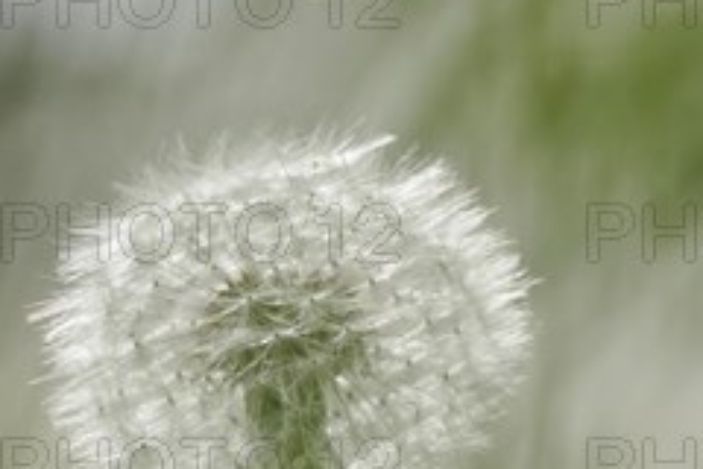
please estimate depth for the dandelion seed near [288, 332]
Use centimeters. 26.4
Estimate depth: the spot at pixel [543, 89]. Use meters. 0.335
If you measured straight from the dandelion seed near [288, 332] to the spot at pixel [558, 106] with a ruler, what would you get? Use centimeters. 8.1
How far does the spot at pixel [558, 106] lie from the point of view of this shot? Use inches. 13.2
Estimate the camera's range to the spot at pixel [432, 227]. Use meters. 0.278
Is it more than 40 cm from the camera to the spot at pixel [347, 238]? No.
